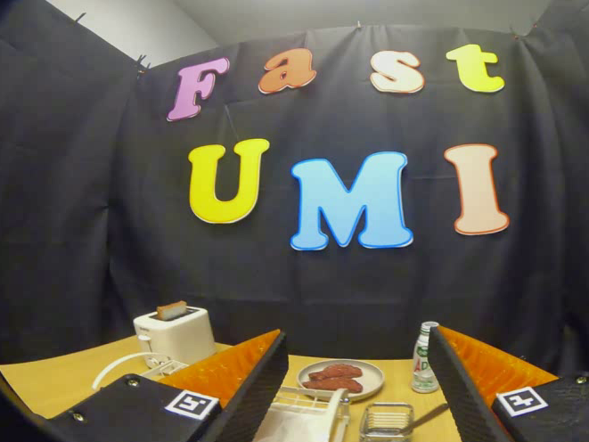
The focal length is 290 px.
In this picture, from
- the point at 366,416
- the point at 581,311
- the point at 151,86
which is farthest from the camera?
the point at 151,86

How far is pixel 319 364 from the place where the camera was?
2.151 ft

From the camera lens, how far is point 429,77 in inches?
32.57

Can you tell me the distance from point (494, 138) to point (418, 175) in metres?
0.304

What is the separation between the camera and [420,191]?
768mm

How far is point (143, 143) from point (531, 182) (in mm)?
1459

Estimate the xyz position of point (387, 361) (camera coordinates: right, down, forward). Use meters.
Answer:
(0.222, 0.426, 0.657)

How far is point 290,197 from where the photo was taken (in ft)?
2.914

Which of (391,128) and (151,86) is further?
(151,86)

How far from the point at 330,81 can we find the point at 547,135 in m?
0.785

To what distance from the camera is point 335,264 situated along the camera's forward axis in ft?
2.662

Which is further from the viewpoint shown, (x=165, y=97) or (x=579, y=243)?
(x=165, y=97)

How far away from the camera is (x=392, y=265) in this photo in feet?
2.485

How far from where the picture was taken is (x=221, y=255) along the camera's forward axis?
3.012ft

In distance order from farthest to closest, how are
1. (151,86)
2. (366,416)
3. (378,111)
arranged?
(151,86)
(378,111)
(366,416)

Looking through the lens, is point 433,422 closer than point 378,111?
Yes

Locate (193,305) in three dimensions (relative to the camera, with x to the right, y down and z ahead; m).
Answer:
(-0.354, 0.320, 0.917)

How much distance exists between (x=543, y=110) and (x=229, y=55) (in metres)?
1.297

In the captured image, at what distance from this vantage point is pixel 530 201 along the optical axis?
65.8cm

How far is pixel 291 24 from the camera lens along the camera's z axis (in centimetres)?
206.1

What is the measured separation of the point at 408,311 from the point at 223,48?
1.453m

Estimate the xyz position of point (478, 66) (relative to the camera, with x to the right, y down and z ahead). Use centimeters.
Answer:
(63.8, -67.2, 77.6)

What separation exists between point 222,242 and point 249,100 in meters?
0.598
